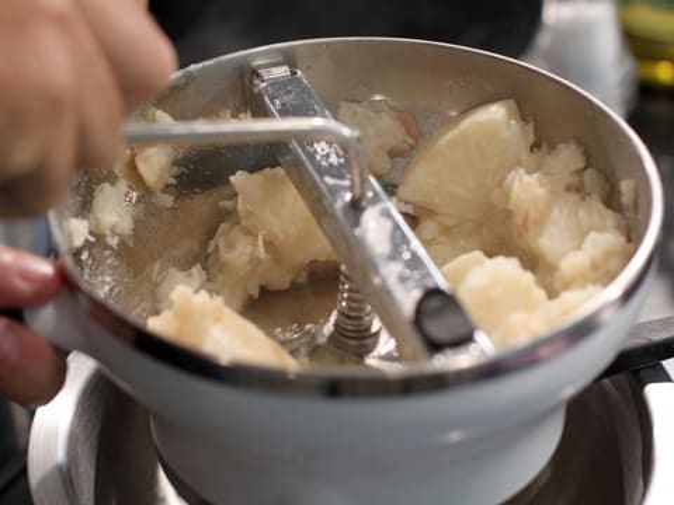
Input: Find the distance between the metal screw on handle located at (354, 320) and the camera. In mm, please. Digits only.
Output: 576
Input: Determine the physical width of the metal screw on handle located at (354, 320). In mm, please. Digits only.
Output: 17
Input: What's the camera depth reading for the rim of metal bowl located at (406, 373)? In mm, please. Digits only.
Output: 454
